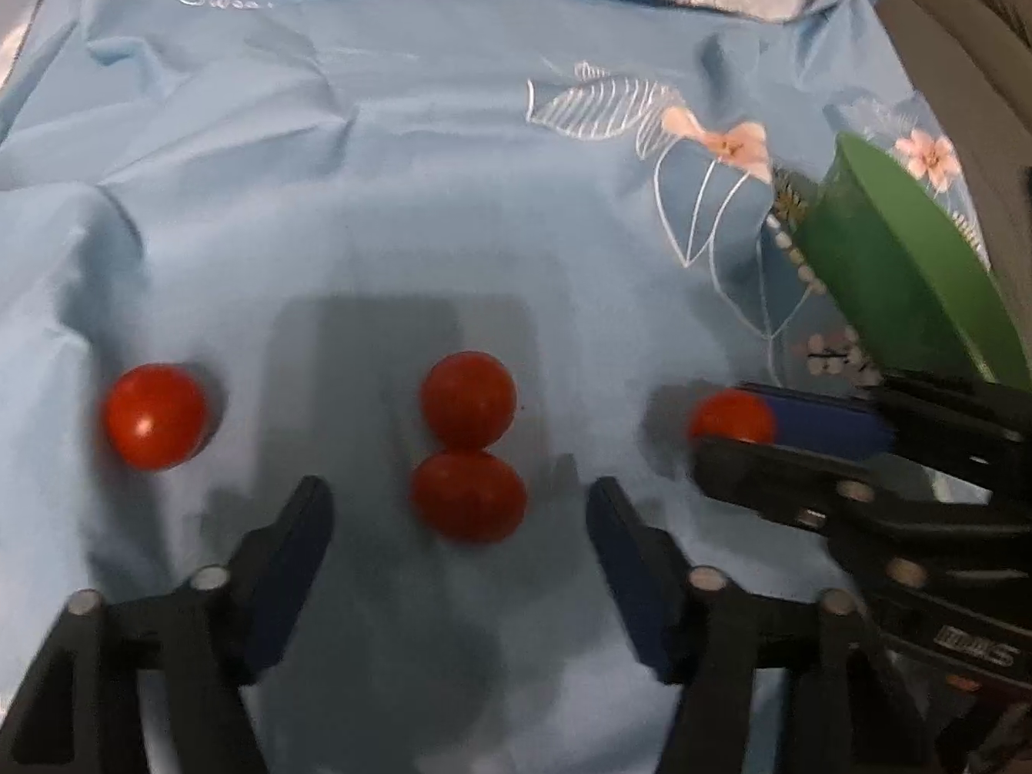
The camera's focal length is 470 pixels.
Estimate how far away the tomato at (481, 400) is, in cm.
13.2
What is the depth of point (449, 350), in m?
0.16
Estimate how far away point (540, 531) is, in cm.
13.2
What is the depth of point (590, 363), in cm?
16.3
